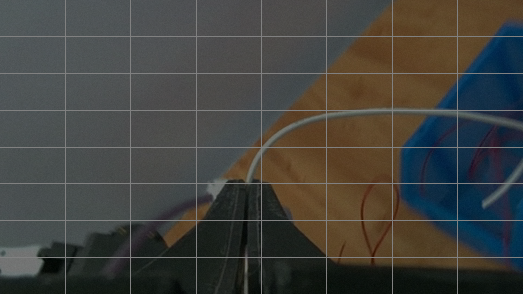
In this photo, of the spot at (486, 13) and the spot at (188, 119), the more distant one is the spot at (188, 119).
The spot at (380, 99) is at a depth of 0.758 m.
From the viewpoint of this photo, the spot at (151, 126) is 0.831 m away.
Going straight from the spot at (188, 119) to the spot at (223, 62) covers 0.124 m.
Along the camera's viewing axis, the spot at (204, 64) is 0.826 m out.
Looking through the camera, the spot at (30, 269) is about 0.394 m away.
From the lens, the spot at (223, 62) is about 0.840 m away.
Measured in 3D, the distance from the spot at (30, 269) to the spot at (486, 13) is 0.722 m.
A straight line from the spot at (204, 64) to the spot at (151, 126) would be 0.146 m long.
